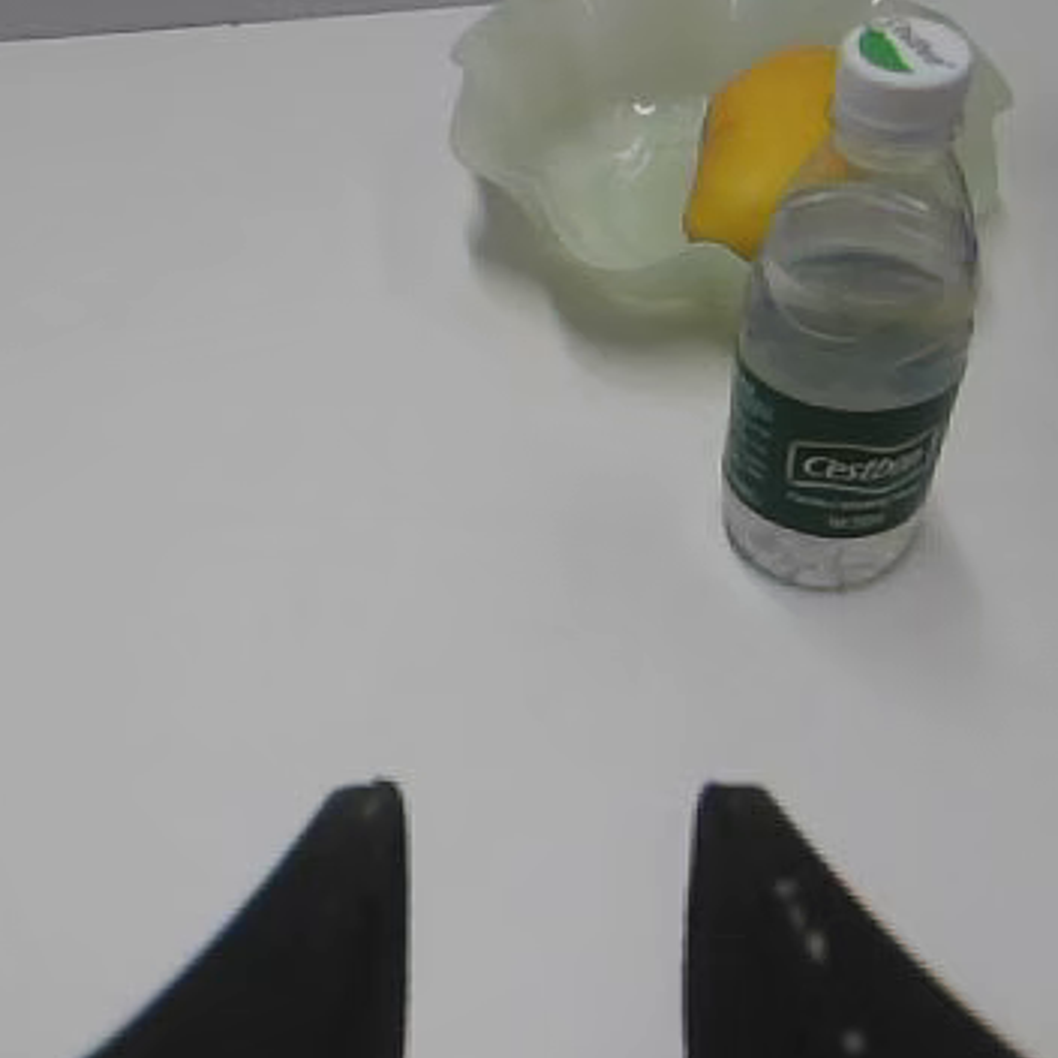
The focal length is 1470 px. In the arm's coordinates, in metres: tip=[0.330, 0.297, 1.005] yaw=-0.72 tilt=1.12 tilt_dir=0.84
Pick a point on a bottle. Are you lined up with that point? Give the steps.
Bottle: pixel (849, 371)
Where the gripper would land if lowered vertically: below the picture
Offset right in the picture ≈ 0.089 m
Offset up in the picture ≈ 0.232 m
Picture right, in the arm's axes = (cos(yaw), sin(yaw)) = (cos(-0.72), sin(-0.72)) = (0.752, -0.659)
Picture up, in the arm's axes = (-sin(yaw), cos(yaw)) = (0.659, 0.752)
Move = offset right × picture right + offset up × picture up = 0.089 × (0.752, -0.659) + 0.232 × (0.659, 0.752) = (0.220, 0.116) m
Goal = tip + move = (0.330, 0.297) + (0.220, 0.116) = (0.550, 0.413) m
Distance to move = √(0.220² + 0.116²) = 0.249 m
Lined up (within 0.02 m)? 0.249 ≥ 0.02, so no
